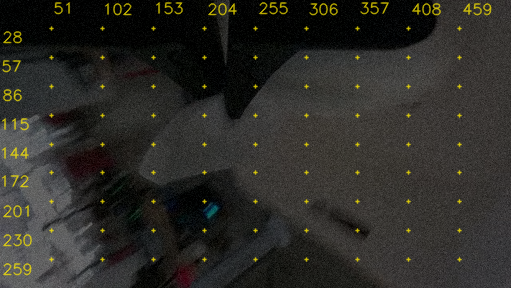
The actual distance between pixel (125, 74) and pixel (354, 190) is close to 10 ft.
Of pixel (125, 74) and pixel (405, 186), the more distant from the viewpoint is pixel (125, 74).
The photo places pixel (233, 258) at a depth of 7 ft.
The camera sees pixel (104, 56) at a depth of 7 ft.
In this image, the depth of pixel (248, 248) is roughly 7 ft.
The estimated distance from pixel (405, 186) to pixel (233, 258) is 7 ft.
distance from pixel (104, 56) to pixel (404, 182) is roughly 8 ft
